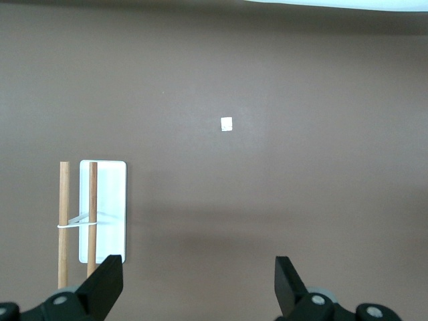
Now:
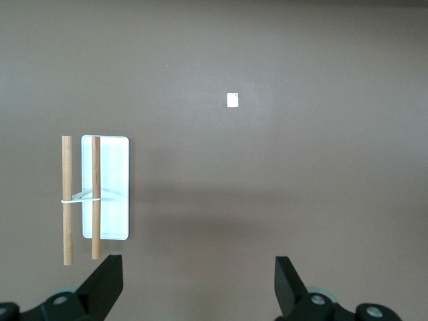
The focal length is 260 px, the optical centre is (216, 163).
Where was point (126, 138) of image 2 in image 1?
[123, 163]
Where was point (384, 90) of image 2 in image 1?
[373, 112]
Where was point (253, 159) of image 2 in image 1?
[248, 181]
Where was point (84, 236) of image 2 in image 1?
[80, 261]
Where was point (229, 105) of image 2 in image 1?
[223, 129]
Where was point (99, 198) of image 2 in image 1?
[95, 222]
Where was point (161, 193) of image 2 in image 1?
[157, 216]
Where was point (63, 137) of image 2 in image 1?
[61, 163]
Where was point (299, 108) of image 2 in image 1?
[292, 130]
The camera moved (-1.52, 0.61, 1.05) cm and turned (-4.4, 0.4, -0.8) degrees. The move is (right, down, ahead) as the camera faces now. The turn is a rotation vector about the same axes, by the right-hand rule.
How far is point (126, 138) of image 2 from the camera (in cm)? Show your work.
Match in image 1: (123, 163)
Lens distortion: small
With the camera's turn undone = (123, 163) rotated by (4.4, -0.4, 0.8) degrees = (121, 142)
Disparity in x = 121 - 126 = -5 px, too small to triangulate
Depth by eye: about 58.1 cm
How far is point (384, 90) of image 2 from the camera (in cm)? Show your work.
Match in image 1: (373, 112)
Lens distortion: small
With the camera's turn undone = (373, 112) rotated by (4.4, -0.4, 0.8) degrees = (374, 93)
Disparity in x = 374 - 384 = -10 px
Pixels from centre = 374 - 216 = 158 px
Depth = (focal length * move right - pixels from centre * move ahead) / disparity = (260 * (-1.52) - 158 * 1.05) / (-10) = (-395.2 - 165.9) / (-10) = -561.1 / (-10) = 56.1 cm
